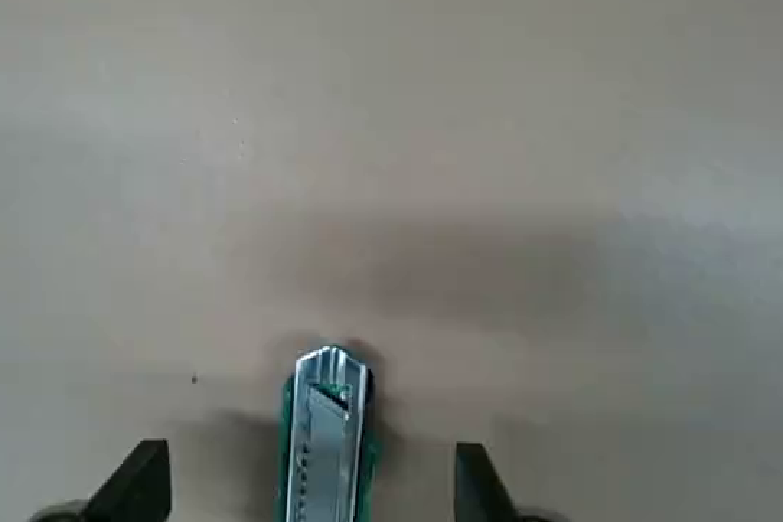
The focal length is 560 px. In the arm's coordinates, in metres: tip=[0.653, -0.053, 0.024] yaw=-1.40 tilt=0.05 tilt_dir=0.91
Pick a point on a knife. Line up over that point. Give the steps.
Knife: at (330, 478)
Spot straight below the gripper: (317, 445)
Gap right in the picture ≈ 0.004 m
Gap up in the picture ≈ -0.011 m
Picture right, in the arm's axes = (cos(yaw), sin(yaw)) = (cos(-1.40), sin(-1.40)) = (0.170, -0.985)
Picture up, in the arm's axes = (-sin(yaw), cos(yaw)) = (0.985, 0.170)
Move = gap right × picture right + gap up × picture up = 0.004 × (0.170, -0.985) + (-0.011) × (0.985, 0.170) = (-0.010, -0.006) m
Target = tip + move = (0.653, -0.053) + (-0.010, -0.006) = (0.643, -0.059) m
Distance to move = √((-0.010)² + (-0.006)²) = 0.012 m
Lined up already (within 0.02 m)? 0.012 < 0.02, so yes
